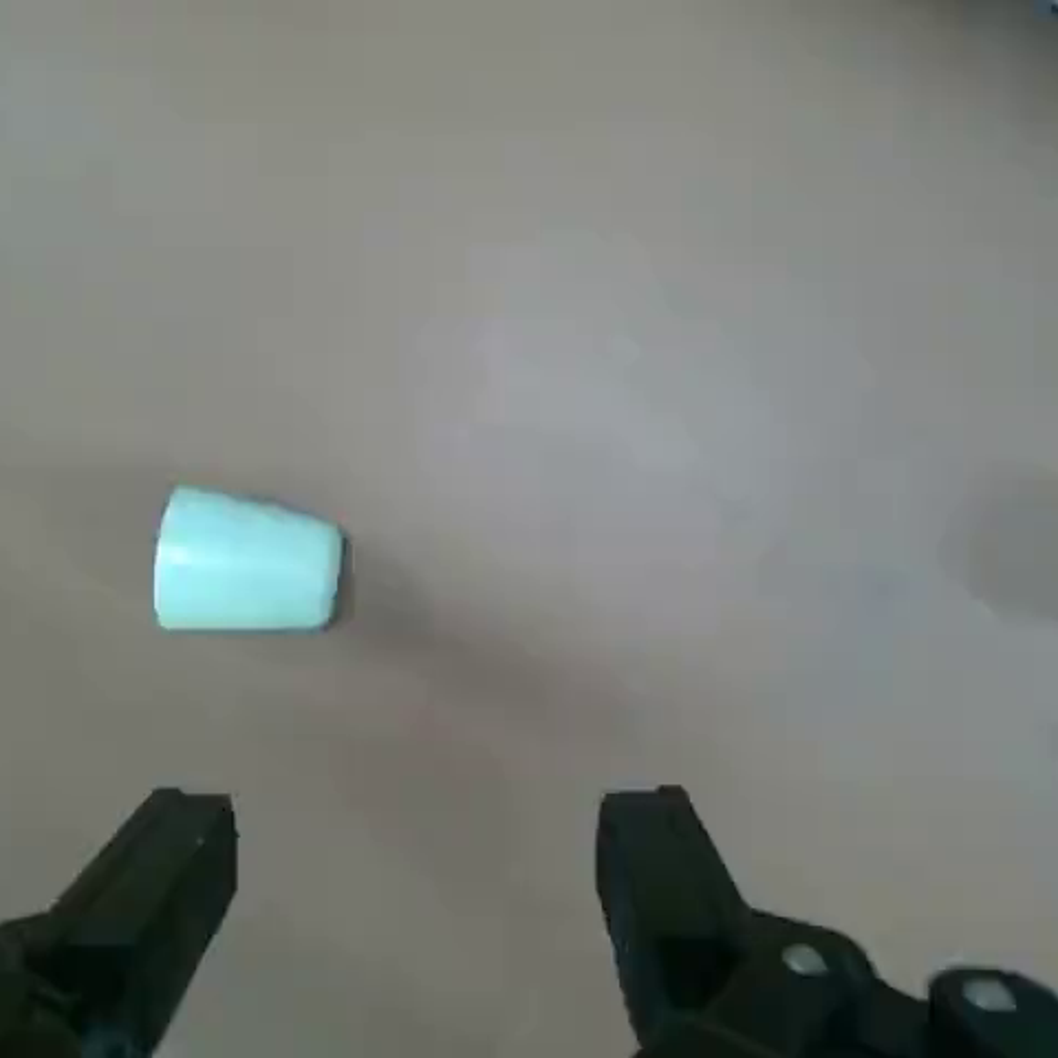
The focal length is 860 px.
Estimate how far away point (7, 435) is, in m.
0.493
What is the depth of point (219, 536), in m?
0.425
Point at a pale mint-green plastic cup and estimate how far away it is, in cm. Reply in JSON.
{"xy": [241, 563], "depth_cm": 42.6}
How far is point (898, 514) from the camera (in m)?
0.457
